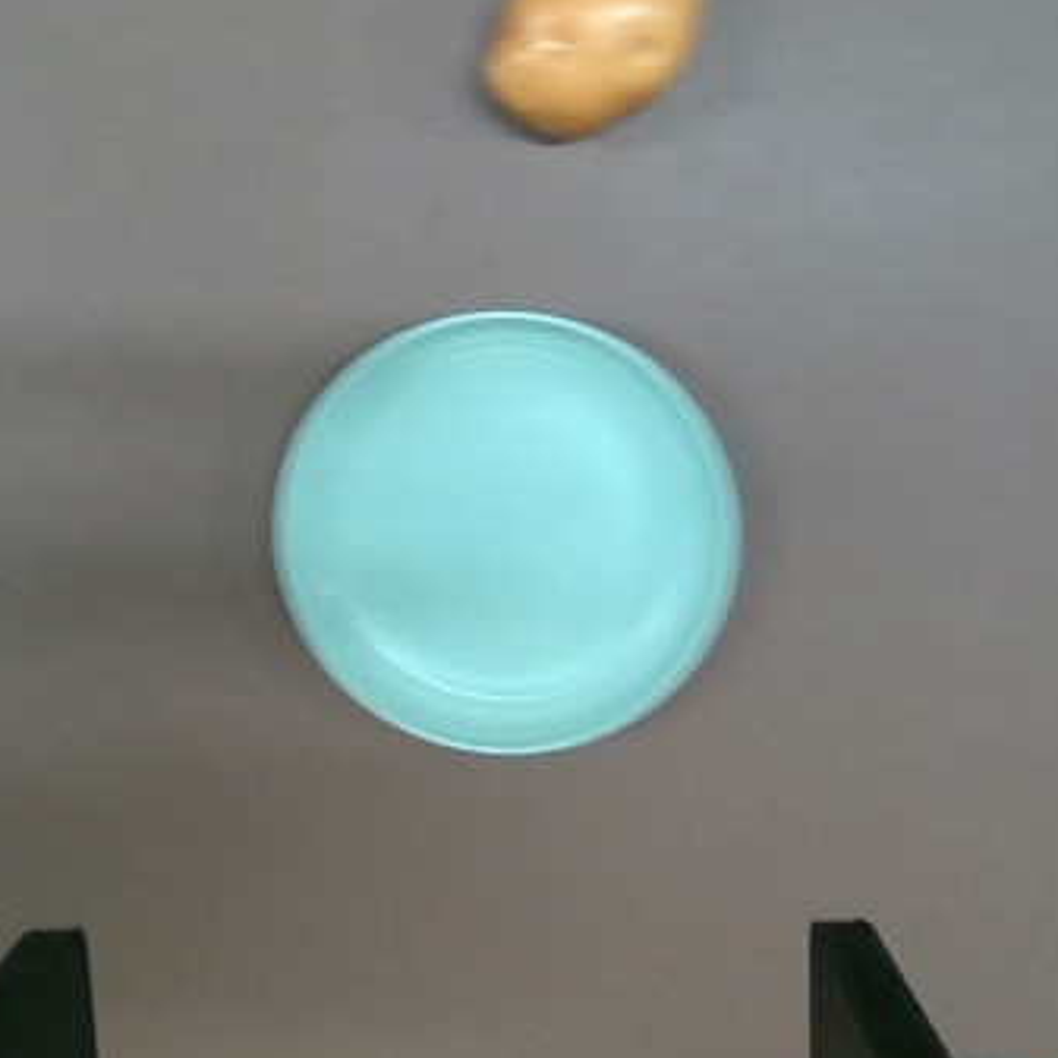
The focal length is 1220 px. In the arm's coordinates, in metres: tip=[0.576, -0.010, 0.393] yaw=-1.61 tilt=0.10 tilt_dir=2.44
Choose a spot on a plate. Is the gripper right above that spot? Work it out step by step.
Plate: at (511, 530)
Where the gripper would land: (573, 437)
Error right in the image ≈ -0.028 m
Error up in the image ≈ -0.041 m
Image right, in the arm's axes = (cos(yaw), sin(yaw)) = (cos(-1.61), sin(-1.61)) = (-0.039, -0.999)
Image up, in the arm's axes = (-sin(yaw), cos(yaw)) = (0.999, -0.039)
Move = error right × image right + error up × image up = -0.028 × (-0.039, -0.999) + (-0.041) × (0.999, -0.039) = (-0.040, 0.030) m
New position = tip + move = (0.576, -0.010) + (-0.040, 0.030) = (0.536, 0.020) m
Distance to move = √((-0.040)² + 0.030²) = 0.050 m
Lined up (within 0.02 m)? 0.050 ≥ 0.02, so no
